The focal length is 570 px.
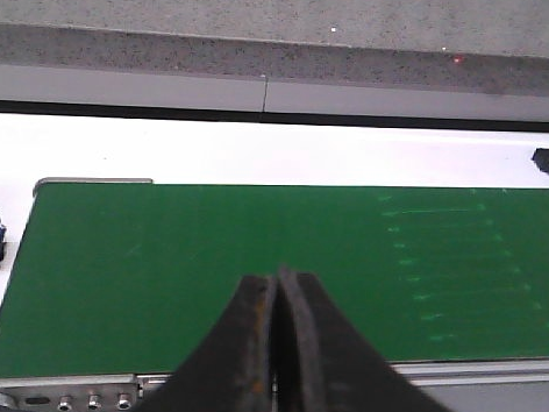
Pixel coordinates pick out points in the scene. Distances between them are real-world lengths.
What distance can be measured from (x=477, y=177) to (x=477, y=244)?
19.3 cm

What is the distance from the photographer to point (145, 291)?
1.097 ft

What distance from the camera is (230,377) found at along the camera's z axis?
2.95 inches

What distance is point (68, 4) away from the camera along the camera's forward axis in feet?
1.766

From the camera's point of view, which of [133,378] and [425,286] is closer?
[133,378]

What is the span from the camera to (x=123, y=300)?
328 millimetres

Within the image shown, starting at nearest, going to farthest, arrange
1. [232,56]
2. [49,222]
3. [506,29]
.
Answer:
[49,222] → [232,56] → [506,29]

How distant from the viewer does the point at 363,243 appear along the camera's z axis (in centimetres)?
38.2

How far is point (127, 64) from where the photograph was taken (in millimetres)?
537

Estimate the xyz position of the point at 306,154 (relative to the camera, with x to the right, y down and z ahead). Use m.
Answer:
(0.032, -0.052, 0.565)

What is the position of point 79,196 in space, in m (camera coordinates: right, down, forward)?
(-0.131, -0.007, 0.386)

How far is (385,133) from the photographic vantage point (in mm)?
608

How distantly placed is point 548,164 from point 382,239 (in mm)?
289

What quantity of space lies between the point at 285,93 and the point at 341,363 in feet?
1.706

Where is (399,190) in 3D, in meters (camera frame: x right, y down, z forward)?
(0.094, -0.012, 0.428)

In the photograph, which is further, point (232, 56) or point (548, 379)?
point (232, 56)

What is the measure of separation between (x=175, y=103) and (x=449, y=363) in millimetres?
377

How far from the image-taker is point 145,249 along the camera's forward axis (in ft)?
1.176

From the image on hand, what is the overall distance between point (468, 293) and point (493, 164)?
10.48 inches

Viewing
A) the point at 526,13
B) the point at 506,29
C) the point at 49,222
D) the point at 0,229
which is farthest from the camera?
the point at 526,13

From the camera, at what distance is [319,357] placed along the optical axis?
3.19 inches

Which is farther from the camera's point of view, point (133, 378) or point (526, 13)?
point (526, 13)

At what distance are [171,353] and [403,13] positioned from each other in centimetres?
45.7
